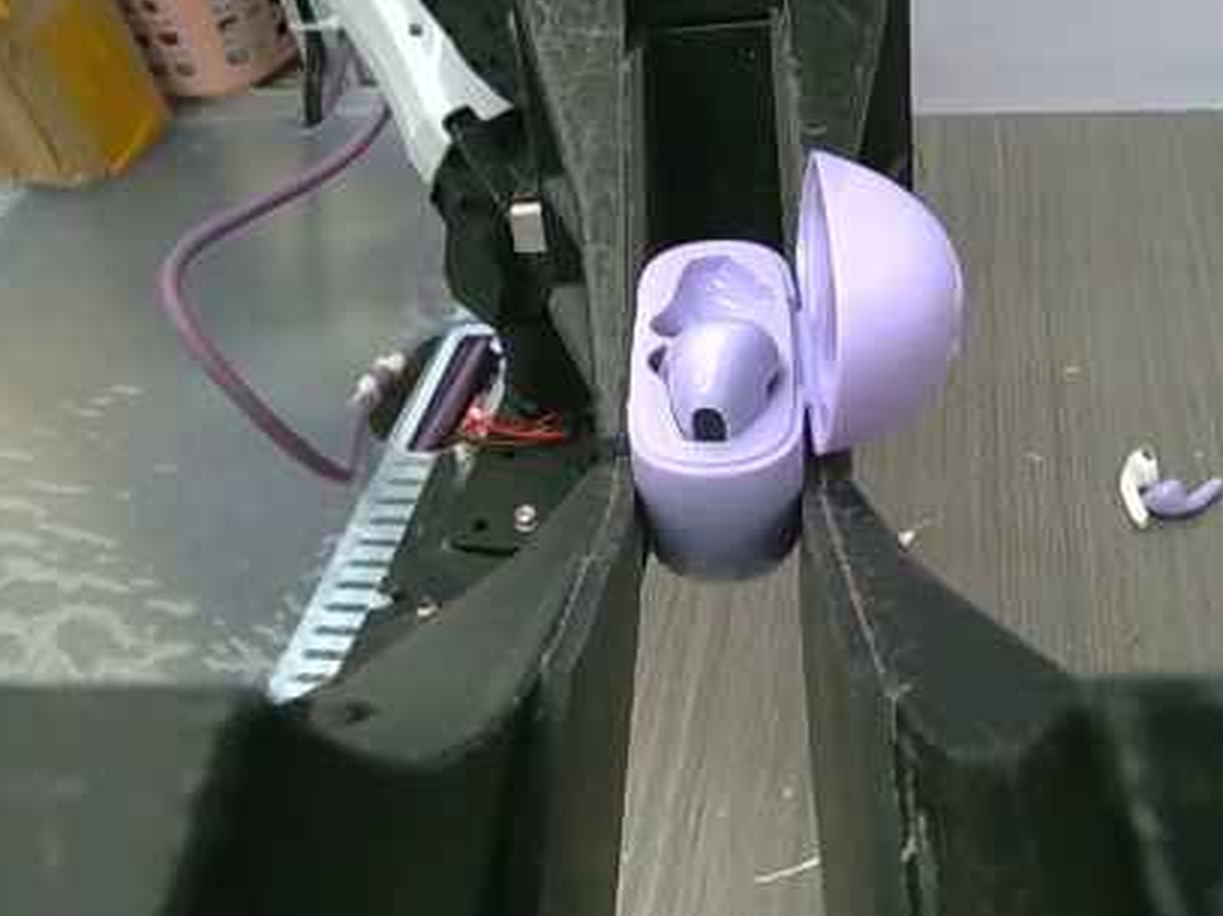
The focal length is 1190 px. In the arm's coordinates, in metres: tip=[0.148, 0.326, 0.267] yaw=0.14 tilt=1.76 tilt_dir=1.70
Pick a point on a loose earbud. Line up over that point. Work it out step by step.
Loose earbud: at (1173, 488)
Going straight down, the gripper lands at: (720, 491)
Gap right in the picture ≈ 0.152 m
Gap up in the picture ≈ 0.215 m
Picture right, in the arm's axes = (cos(yaw), sin(yaw)) = (cos(0.14), sin(0.14)) = (0.990, 0.140)
Picture up, in the arm's axes = (-sin(yaw), cos(yaw)) = (-0.140, 0.990)
Move = gap right × picture right + gap up × picture up = 0.152 × (0.990, 0.140) + 0.215 × (-0.140, 0.990) = (0.120, 0.234) m
Target = tip + move = (0.148, 0.326) + (0.120, 0.234) = (0.268, 0.560) m
Length of the move = √(0.120² + 0.234²) = 0.263 m
Lined up to begin with (within 0.02 m)? 0.263 ≥ 0.02, so no
